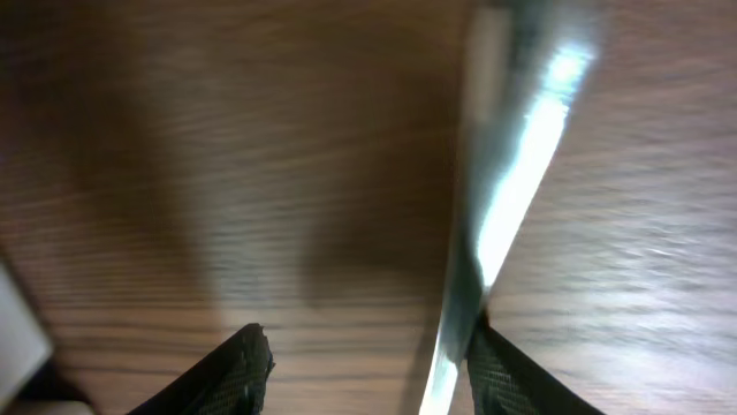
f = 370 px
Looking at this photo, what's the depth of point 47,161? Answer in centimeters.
10.4 centimeters.
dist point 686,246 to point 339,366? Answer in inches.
3.5 inches.
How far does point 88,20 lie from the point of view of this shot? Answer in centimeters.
8.5 centimeters.
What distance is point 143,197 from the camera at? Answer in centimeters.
10.1 centimeters.
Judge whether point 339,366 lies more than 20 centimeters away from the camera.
No.
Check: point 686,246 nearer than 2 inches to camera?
No.
